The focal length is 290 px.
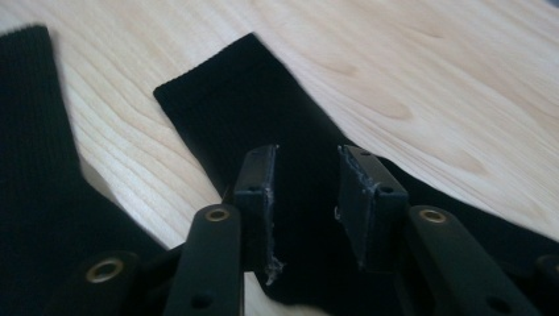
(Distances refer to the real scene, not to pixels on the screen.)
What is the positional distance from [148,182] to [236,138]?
52 millimetres

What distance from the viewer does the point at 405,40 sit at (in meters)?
0.19

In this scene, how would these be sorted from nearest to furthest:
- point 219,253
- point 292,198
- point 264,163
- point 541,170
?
point 219,253 < point 264,163 < point 292,198 < point 541,170

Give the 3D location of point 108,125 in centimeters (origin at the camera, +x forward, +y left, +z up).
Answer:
(16.0, 9.6, 1.8)

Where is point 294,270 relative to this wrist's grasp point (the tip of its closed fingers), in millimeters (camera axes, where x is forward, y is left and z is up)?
(8, 2, -41)

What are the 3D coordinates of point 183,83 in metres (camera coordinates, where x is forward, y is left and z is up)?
(0.170, 0.056, 0.044)

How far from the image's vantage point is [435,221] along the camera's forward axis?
67mm

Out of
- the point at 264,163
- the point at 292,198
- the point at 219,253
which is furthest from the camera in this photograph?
the point at 292,198

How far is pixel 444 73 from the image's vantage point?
179 millimetres

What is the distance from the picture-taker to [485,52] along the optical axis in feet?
0.61

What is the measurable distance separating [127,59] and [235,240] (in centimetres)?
15.9

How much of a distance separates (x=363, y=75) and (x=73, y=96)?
17.2cm

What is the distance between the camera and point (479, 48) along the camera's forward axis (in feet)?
0.61

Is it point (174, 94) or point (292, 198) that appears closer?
point (292, 198)

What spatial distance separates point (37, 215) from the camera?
139 millimetres

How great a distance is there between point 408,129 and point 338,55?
2.46 inches

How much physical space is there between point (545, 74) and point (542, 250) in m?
0.12

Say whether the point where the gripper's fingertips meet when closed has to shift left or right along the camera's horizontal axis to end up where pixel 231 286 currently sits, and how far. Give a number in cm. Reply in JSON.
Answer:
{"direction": "left", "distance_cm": 1.7}

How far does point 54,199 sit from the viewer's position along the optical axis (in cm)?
14.2

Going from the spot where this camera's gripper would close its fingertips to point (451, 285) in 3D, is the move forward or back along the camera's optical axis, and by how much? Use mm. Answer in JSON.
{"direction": "back", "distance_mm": 63}

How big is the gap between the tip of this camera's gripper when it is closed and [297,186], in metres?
0.03

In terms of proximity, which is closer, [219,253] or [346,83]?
[219,253]

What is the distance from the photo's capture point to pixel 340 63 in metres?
0.18

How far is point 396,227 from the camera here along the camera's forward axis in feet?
0.24

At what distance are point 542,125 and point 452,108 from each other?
2.11 inches

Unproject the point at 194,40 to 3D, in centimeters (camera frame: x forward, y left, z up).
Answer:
(18.0, 5.3, 7.4)

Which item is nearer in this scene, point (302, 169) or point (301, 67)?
point (302, 169)
